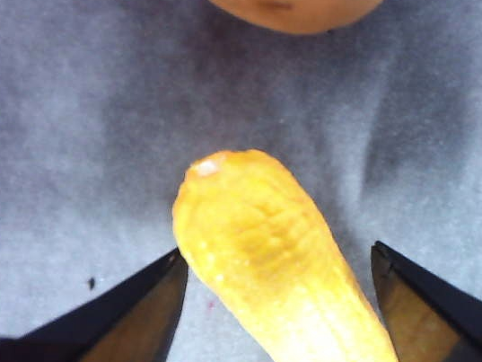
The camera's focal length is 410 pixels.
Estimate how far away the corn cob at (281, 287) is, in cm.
12.7
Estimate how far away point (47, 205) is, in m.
0.137
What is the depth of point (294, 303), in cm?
12.0
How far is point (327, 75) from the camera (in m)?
0.147
